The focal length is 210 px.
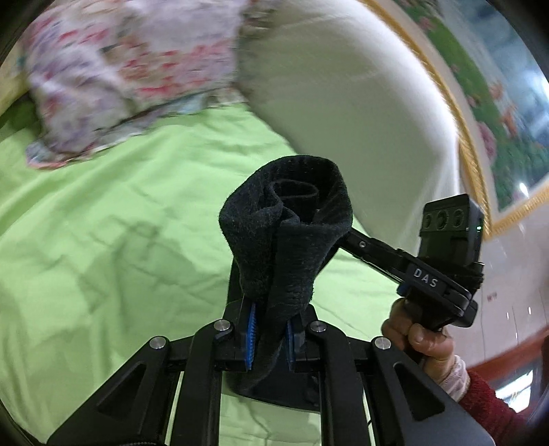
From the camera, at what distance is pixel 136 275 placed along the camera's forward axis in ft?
0.640

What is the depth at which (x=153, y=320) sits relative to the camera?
191mm

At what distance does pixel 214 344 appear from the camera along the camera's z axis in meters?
0.068

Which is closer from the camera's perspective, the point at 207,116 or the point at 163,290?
the point at 163,290

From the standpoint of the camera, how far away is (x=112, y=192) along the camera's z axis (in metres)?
0.198

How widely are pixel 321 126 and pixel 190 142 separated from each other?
12.14 inches

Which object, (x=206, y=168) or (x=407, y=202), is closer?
(x=206, y=168)

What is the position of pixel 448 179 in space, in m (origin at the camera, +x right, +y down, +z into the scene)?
(0.480, -0.132, 0.405)

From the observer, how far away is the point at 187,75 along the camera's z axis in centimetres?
24.1

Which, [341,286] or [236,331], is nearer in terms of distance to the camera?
[236,331]

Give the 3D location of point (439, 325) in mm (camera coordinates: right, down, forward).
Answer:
(141, 80, 121)

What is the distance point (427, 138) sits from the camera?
14.03 inches

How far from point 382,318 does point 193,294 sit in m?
0.607

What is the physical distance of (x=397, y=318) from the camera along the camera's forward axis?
0.150 metres

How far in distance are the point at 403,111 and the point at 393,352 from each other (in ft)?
1.569

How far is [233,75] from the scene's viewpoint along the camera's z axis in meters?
0.334

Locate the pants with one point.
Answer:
(285, 233)

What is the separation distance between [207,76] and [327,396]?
40.2 cm
